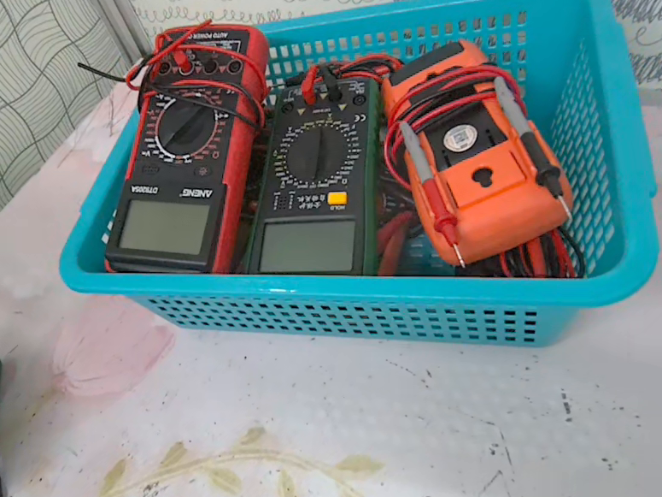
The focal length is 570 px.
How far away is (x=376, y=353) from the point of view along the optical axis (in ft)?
1.315

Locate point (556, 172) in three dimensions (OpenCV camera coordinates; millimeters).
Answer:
(119, -39, 320)

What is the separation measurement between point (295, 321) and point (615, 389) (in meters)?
0.196

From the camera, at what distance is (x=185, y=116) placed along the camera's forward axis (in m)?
0.394

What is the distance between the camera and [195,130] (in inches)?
15.34

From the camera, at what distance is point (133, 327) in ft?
1.526

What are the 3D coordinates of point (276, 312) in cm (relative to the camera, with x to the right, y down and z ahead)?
(-3.8, 3.9, 37.9)

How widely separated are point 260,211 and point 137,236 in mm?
85

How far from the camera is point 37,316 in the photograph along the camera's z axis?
0.498 metres

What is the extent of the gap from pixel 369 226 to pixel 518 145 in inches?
3.88

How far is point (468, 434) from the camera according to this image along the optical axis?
1.167ft

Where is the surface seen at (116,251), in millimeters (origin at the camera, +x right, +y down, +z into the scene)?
(-145, 2, 373)

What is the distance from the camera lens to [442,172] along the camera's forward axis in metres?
0.364

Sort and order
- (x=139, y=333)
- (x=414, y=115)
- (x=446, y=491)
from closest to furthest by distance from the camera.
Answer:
(x=446, y=491)
(x=414, y=115)
(x=139, y=333)

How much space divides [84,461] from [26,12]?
502 mm

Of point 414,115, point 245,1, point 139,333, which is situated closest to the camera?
point 414,115

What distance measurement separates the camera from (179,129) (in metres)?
0.393

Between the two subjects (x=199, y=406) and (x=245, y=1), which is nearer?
(x=199, y=406)

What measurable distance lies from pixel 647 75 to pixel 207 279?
40.6 cm

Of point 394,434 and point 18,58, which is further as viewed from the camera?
point 18,58

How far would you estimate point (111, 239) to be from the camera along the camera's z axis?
0.375 meters

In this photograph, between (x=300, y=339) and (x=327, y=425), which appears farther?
(x=300, y=339)

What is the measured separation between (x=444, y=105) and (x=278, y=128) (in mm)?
120
